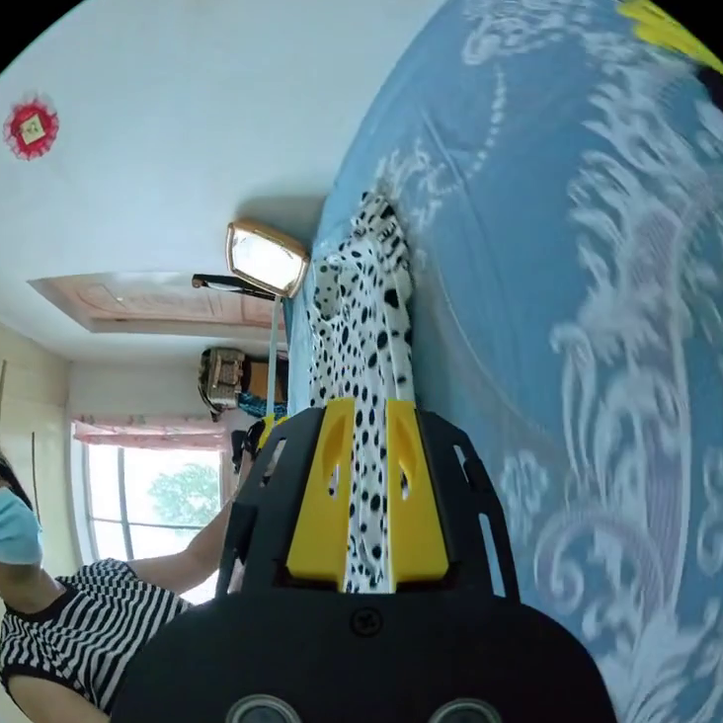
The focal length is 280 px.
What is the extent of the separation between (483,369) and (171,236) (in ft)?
4.075

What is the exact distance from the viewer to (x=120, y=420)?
7.675ft

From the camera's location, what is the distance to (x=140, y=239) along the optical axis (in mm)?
893

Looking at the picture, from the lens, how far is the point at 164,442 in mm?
2458

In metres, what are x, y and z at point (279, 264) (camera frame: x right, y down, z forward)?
(-0.324, -0.393, 1.056)

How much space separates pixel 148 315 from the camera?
1.760m

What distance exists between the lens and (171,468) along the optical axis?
8.541 feet

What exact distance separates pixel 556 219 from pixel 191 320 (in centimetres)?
231.8

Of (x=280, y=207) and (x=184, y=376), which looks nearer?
(x=280, y=207)

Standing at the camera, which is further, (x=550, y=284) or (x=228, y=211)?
(x=228, y=211)

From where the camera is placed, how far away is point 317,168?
2.384 ft

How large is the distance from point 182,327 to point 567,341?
2407 millimetres

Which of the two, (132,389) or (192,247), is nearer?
(192,247)

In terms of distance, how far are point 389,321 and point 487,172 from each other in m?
0.178

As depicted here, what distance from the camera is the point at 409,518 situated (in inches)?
2.57

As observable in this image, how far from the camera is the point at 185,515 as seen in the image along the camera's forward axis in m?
2.560

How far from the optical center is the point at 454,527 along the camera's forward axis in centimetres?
6.1

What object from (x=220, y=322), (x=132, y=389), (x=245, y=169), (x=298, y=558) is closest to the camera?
(x=298, y=558)

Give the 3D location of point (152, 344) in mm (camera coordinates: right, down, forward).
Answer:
(-1863, -224, 2089)

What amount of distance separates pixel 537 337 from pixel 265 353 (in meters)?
2.451

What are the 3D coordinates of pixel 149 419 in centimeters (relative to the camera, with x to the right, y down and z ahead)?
(-231.4, 53.7, 245.4)

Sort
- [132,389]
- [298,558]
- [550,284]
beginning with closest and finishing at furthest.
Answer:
[298,558] → [550,284] → [132,389]

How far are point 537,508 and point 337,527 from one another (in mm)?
135
